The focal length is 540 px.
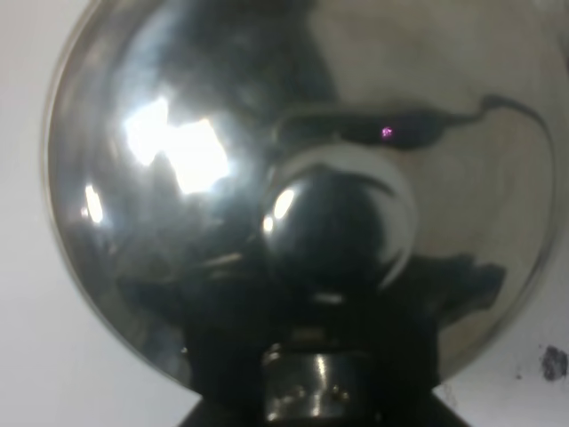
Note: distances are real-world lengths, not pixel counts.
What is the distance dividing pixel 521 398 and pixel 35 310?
168 mm

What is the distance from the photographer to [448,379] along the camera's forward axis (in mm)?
181

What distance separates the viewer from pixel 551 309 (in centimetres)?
17.9

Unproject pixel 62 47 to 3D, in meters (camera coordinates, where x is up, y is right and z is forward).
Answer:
(0.054, -0.072, 0.176)

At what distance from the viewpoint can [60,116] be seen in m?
0.17

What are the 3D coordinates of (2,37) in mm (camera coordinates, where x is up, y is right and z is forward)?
(57, -92, 177)

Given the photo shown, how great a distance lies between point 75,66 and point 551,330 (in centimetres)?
17.6

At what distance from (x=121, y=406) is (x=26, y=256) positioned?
2.42 inches

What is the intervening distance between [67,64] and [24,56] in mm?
16

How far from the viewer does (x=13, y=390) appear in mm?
193

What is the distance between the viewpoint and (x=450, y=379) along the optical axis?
0.596 ft

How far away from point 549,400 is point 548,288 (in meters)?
0.04

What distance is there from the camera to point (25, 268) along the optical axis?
187 millimetres

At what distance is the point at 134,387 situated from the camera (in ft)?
0.63

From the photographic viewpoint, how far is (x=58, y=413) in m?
0.19

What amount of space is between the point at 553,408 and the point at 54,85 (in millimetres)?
196

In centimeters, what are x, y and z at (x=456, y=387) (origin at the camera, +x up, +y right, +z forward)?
(-5.8, 5.7, 18.3)

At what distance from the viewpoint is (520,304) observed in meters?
0.18
